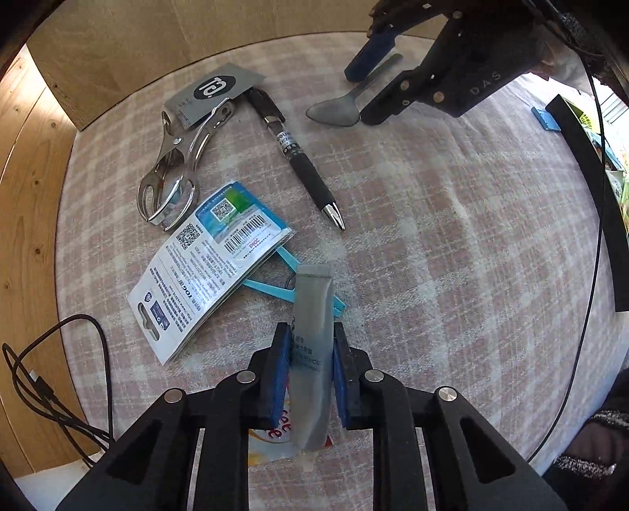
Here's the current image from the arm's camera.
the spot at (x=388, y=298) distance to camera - 14 centimeters
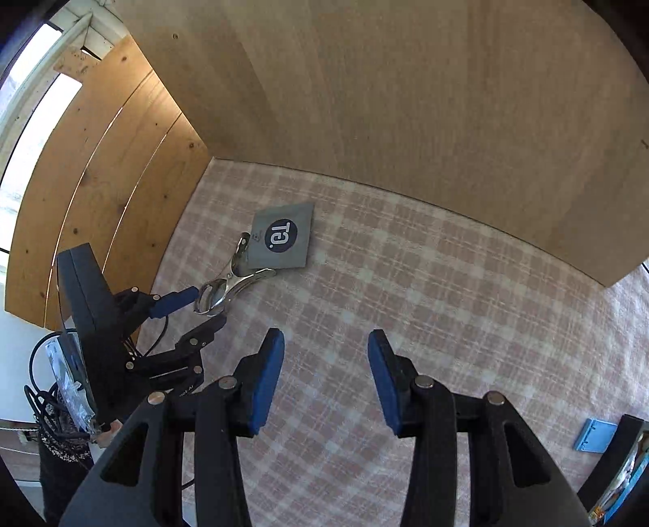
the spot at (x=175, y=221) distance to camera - 34 centimeters
